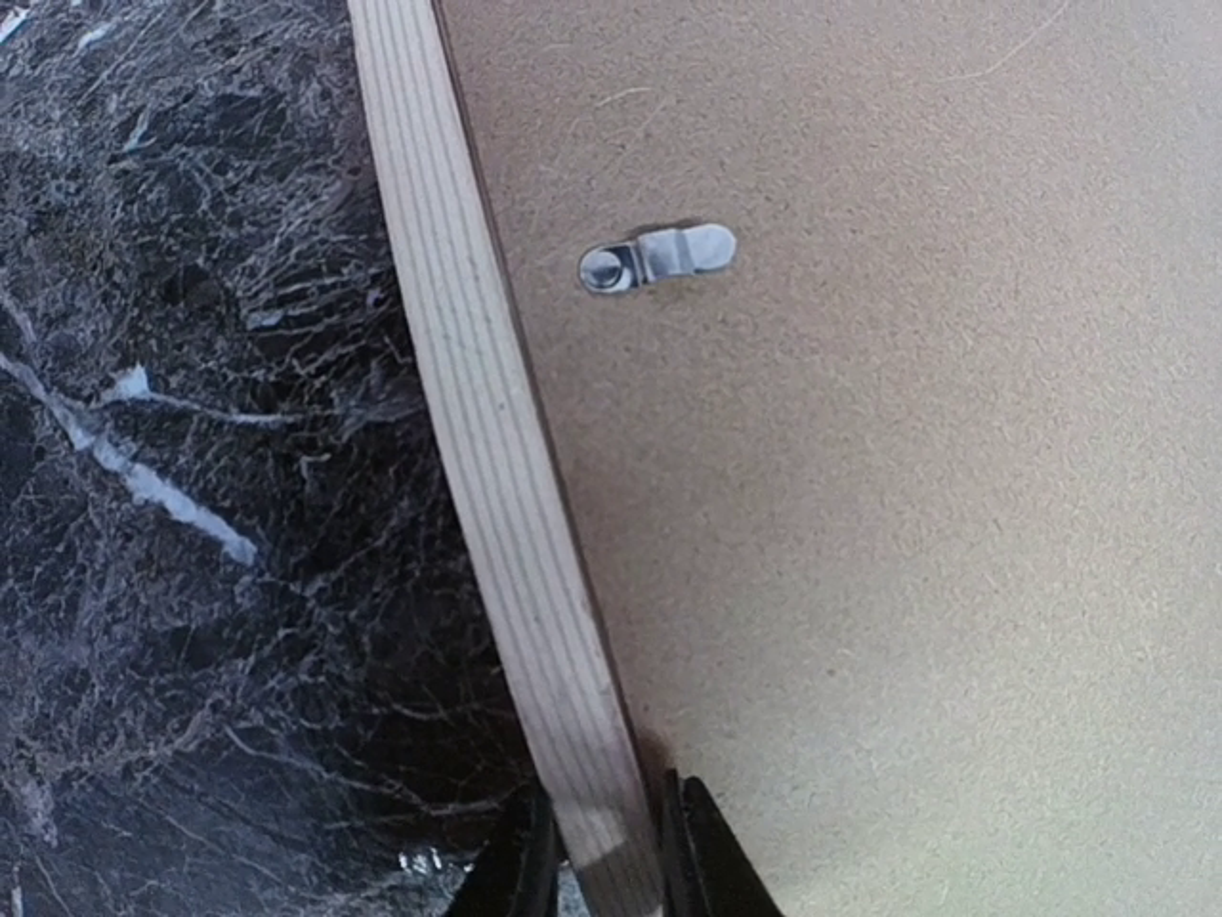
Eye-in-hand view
Q: Before I go further, how long is the small metal clip, in m? Leave out the unit.
A: 0.026
Q: How far into the scene is the small metal clip, counting from the camera, in m? Leave out the unit.
A: 0.103
